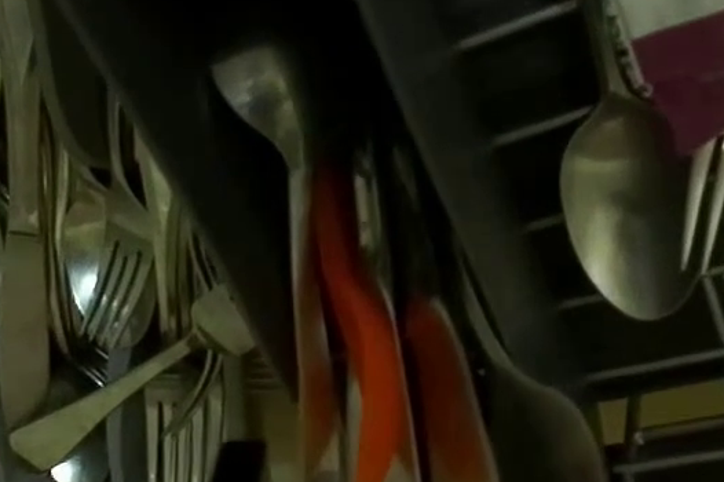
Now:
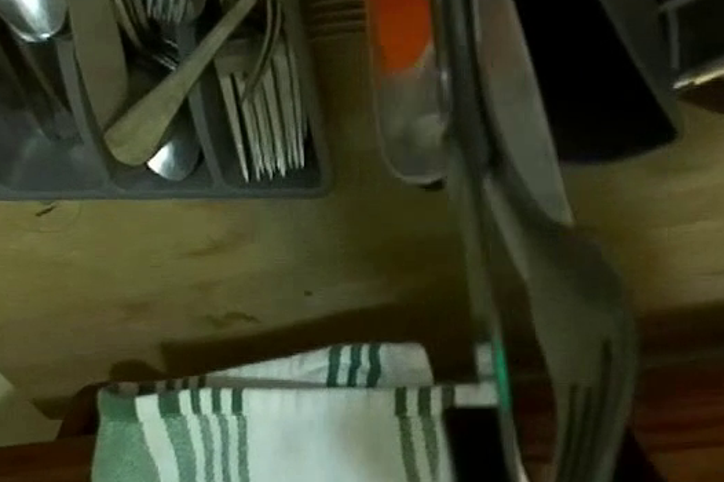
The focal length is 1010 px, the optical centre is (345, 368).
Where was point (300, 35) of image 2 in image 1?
[237, 385]
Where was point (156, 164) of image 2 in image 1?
[59, 474]
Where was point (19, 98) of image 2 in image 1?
out of view
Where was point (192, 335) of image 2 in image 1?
out of view
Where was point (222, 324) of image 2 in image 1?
out of view
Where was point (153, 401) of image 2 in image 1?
out of view
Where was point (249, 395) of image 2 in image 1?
out of view
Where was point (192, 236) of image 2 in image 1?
out of view
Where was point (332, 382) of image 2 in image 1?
out of view
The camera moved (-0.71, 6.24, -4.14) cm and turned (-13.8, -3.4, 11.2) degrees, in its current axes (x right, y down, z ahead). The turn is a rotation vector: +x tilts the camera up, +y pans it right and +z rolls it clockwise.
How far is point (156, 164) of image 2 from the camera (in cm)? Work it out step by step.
Same point in image 1: (59, 474)
Lens distortion: small
Without the rotation = (59, 474) rotated by (13.8, 3.4, -11.2) degrees = (125, 278)
Shift in y = 278 - 164 = 114 px
Pixels from centre = 278 - 368 = -90 px
Depth = (focal length * move down - pixels from centre * move ahead) / shift = (1010 * 6.24 - (-90) * (-4.14)) / 114 = (6302.4 - 372.6) / 114 = 5929.8 / 114 = 52.0 cm
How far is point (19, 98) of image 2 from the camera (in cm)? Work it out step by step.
Same point in image 1: out of view, so can't triangulate
Depth: about 52.8 cm
